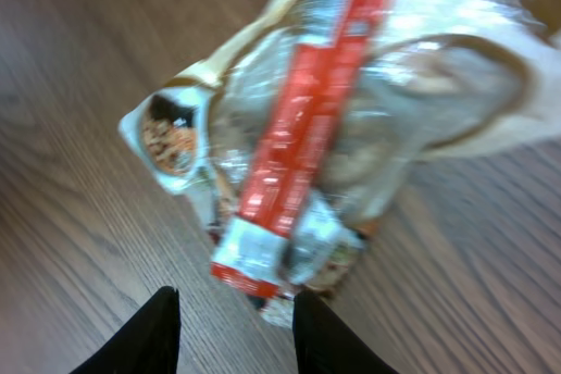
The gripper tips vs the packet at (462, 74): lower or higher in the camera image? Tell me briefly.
The gripper tips are lower in the camera image.
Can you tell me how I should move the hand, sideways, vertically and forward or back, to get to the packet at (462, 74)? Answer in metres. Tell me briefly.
0.092 m to the right, 0.049 m up and 0.079 m forward, gripper frame.
